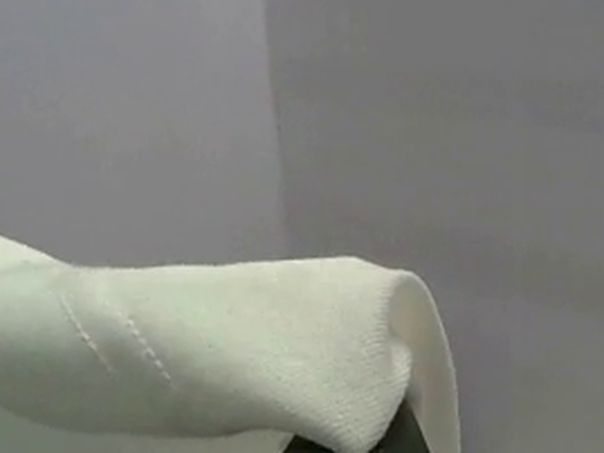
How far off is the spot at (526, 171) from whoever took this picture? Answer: 92.3 centimeters, roughly.
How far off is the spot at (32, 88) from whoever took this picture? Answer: 97.4 centimeters, roughly.
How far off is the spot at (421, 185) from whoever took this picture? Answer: 104.1 centimeters, roughly.
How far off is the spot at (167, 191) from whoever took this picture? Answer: 110.6 centimeters, roughly.
